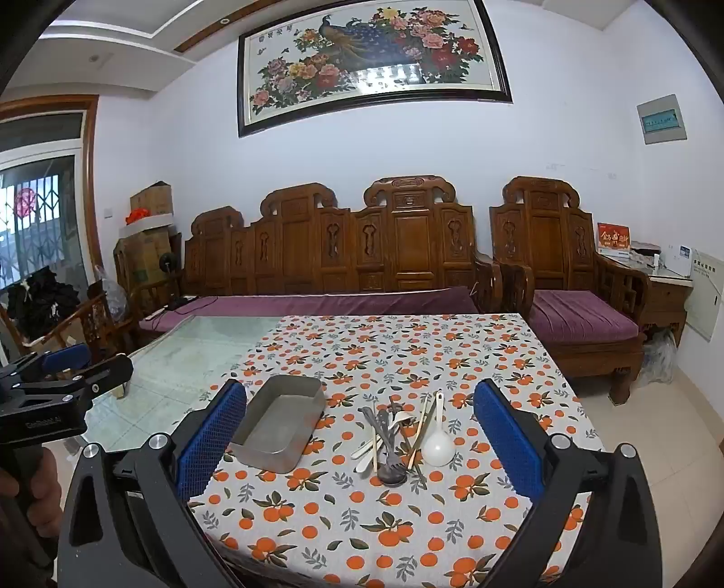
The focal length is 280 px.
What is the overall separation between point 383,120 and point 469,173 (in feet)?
1.947

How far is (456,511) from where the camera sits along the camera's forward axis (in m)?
0.283

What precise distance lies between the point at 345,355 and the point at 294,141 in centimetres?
148.9

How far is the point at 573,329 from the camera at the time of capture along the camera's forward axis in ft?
2.787

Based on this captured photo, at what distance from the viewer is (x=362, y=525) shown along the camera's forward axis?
284 millimetres

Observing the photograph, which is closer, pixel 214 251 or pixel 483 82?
pixel 483 82

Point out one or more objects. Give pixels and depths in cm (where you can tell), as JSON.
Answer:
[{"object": "orange-patterned tablecloth", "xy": [362, 511], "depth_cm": 30.5}, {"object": "empty rectangular metal tray", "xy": [281, 419], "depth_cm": 50.2}, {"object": "glass-topped table", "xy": [190, 358]}, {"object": "white plastic ladle", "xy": [438, 446], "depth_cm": 38.4}]

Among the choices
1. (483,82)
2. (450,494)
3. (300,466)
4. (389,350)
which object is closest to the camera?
(450,494)

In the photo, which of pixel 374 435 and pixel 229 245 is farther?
pixel 229 245

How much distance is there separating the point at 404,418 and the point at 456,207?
1307 mm

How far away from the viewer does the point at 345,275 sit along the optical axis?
162.4 cm

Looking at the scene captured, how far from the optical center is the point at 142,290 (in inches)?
62.30

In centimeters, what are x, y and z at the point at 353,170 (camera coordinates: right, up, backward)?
(-4.1, 80.7, -153.0)

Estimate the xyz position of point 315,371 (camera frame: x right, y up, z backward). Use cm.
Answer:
(-11.0, -16.1, -66.8)

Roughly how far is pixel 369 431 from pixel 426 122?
1594mm

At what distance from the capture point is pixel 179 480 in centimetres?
5.6

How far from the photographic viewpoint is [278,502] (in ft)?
1.051

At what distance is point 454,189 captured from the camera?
1408 mm
